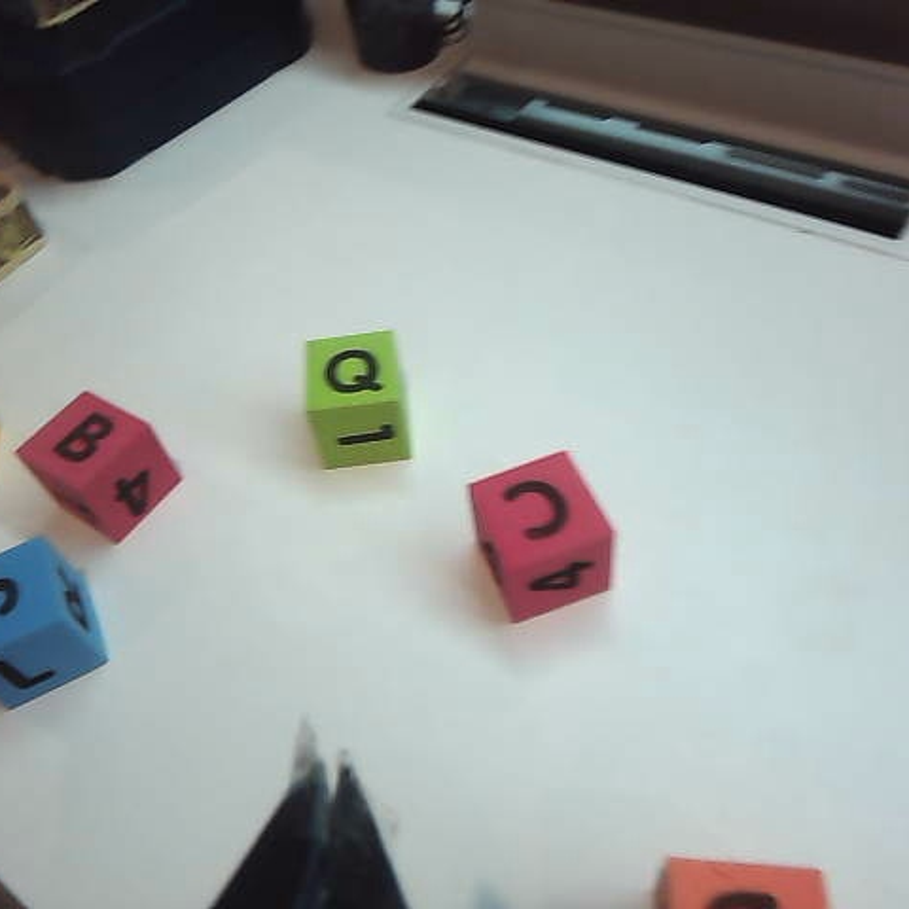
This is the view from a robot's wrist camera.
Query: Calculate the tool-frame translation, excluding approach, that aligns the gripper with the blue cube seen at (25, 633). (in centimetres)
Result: Left 16.3 centimetres, down 18.4 centimetres.
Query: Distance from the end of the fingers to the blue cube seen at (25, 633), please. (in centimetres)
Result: Approx. 32.7 centimetres.
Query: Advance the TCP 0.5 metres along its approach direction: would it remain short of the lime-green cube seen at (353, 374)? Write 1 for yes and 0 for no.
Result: 0
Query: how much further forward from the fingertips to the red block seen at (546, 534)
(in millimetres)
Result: Approx. 241 millimetres.
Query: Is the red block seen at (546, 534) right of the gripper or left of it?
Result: Right.
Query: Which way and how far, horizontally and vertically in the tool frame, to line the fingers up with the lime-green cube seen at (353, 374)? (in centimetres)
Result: Left 2.7 centimetres, down 12.0 centimetres.
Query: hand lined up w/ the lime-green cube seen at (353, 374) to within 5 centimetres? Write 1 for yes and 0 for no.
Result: 0
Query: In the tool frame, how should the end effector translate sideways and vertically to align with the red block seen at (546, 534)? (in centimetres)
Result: Right 6.4 centimetres, down 14.6 centimetres.
